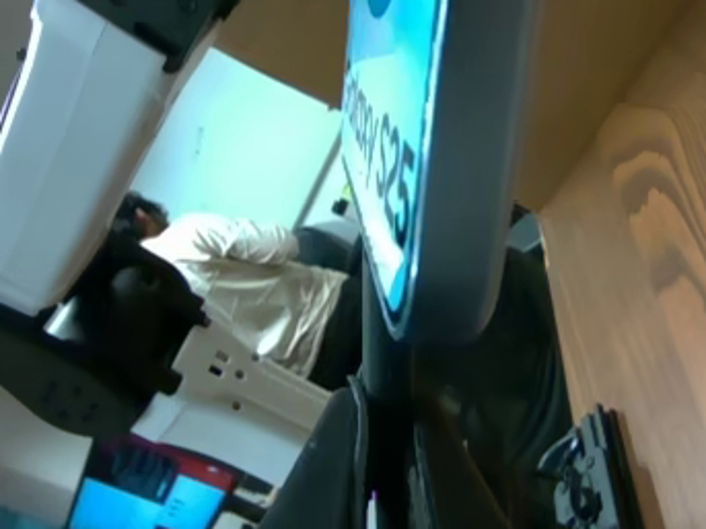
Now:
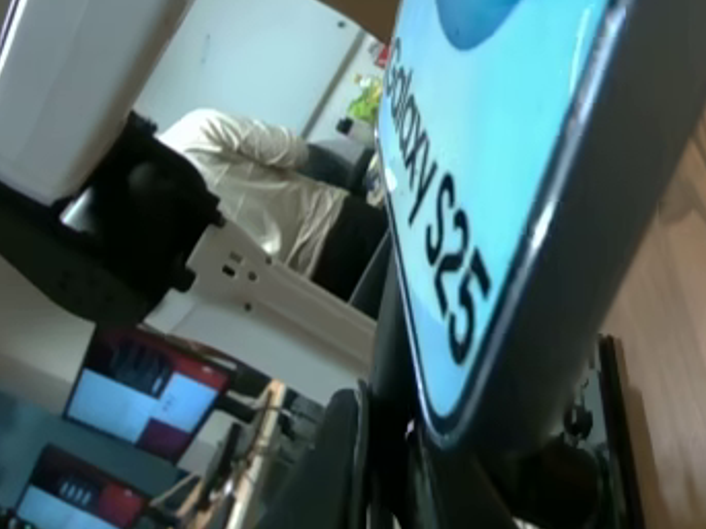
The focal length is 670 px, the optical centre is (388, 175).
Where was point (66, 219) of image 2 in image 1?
[51, 328]
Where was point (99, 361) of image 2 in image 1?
[101, 468]
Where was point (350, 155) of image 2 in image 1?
[348, 235]
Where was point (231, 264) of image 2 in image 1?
[218, 363]
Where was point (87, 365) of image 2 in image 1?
[88, 473]
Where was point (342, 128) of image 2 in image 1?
[338, 209]
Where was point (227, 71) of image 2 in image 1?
[222, 160]
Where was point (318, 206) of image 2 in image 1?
[315, 296]
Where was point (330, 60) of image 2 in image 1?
[320, 148]
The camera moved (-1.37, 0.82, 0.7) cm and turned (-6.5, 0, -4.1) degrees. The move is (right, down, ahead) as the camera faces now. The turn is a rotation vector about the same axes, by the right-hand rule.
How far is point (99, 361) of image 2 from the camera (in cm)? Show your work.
Match in image 1: (101, 468)
Lens distortion: small
Corrected for the turn = (101, 468) rotated by (6.5, 0, 4.1) degrees = (96, 361)
Parallax in x = 96 − 99 = -3 px, too small to triangulate
Estimated depth ≈ 163.2 cm
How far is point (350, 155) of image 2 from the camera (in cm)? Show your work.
Match in image 1: (348, 235)
Lens distortion: small
Corrected for the turn = (348, 235) rotated by (6.5, 0, 4.1) degrees = (347, 156)
Parallax in x = 347 − 350 = -3 px, too small to triangulate
Estimated depth ≈ 238.8 cm
